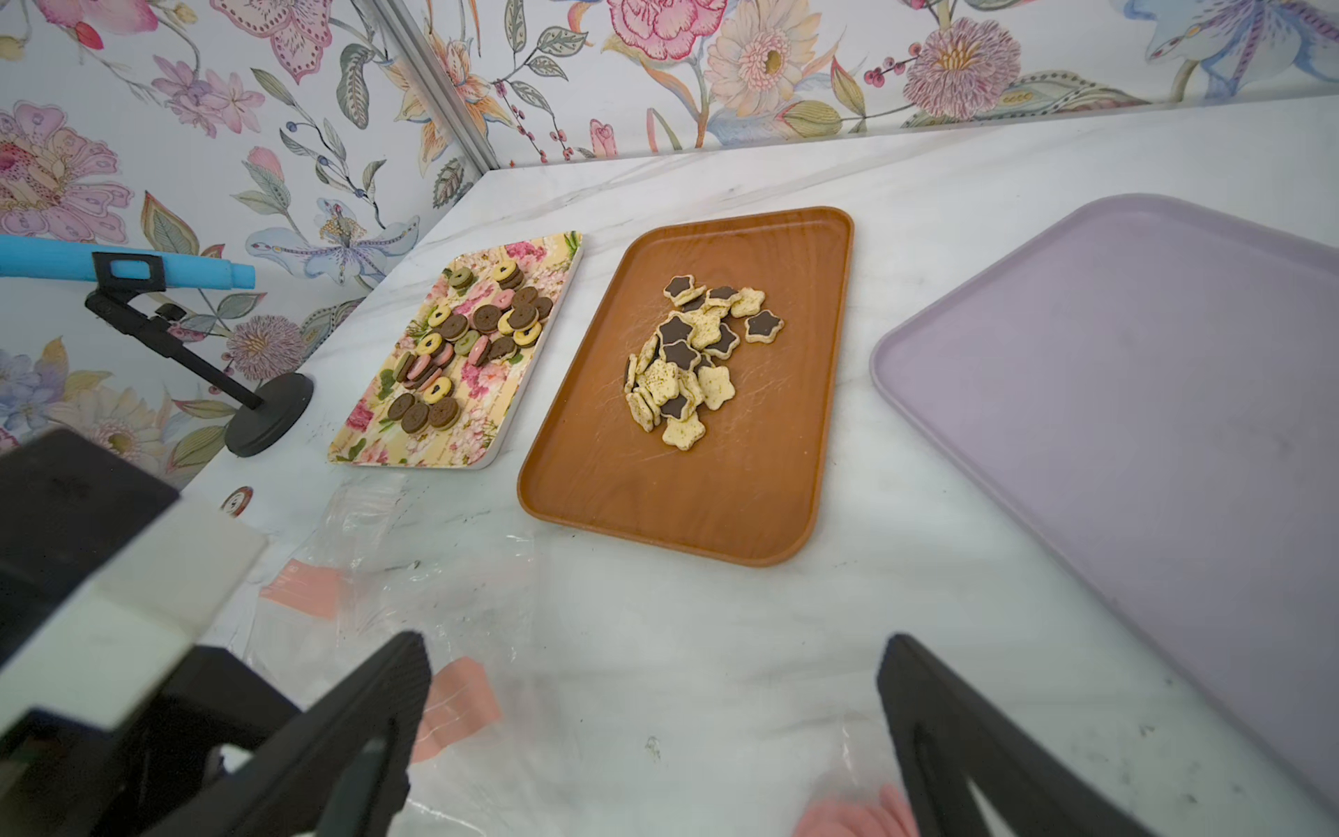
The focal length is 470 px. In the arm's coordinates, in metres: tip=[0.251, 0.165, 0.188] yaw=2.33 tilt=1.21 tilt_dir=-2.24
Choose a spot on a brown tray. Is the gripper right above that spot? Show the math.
Brown tray: at (722, 501)
Where the gripper would land: (784, 769)
Error right in the image: about -0.015 m
Error up in the image: about 0.132 m
Image right, in the arm's axes = (cos(yaw), sin(yaw)) = (cos(2.33), sin(2.33)) = (-0.688, 0.725)
Image up, in the arm's axes = (-sin(yaw), cos(yaw)) = (-0.725, -0.688)
Move = error right * image right + error up * image up = -0.015 * (-0.688, 0.725) + 0.132 * (-0.725, -0.688) = (-0.085, -0.102) m
Target = tip + move = (0.251, 0.165) + (-0.085, -0.102) = (0.166, 0.063) m
Length of the move = sqrt((-0.085)^2 + (-0.102)^2) = 0.133 m
Lined up (within 0.02 m)? 0.133 >= 0.02, so no
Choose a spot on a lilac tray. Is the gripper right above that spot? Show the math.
Lilac tray: at (1123, 376)
Where the gripper would land: (784, 769)
Error right in the image: about 0.216 m
Error up in the image: about 0.161 m
Image right, in the arm's axes = (cos(yaw), sin(yaw)) = (cos(2.33), sin(2.33)) = (-0.688, 0.725)
Image up, in the arm's axes = (-sin(yaw), cos(yaw)) = (-0.725, -0.688)
Move = error right * image right + error up * image up = 0.216 * (-0.688, 0.725) + 0.161 * (-0.725, -0.688) = (-0.265, 0.046) m
Target = tip + move = (0.251, 0.165) + (-0.265, 0.046) = (-0.014, 0.211) m
Length of the move = sqrt((-0.265)^2 + 0.046^2) = 0.269 m
Lined up (within 0.02 m)? 0.269 >= 0.02, so no
